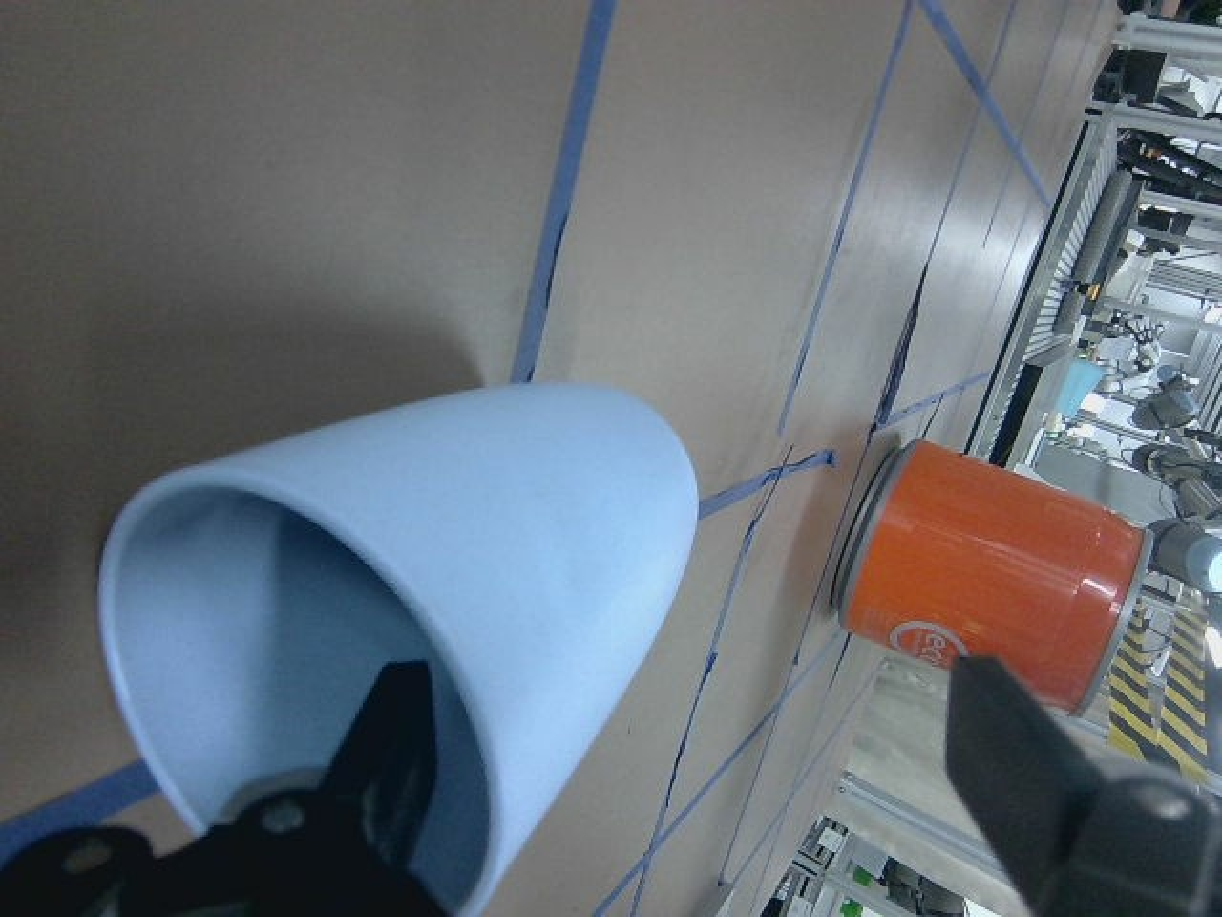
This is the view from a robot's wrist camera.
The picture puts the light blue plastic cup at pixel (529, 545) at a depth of 0.146 meters.
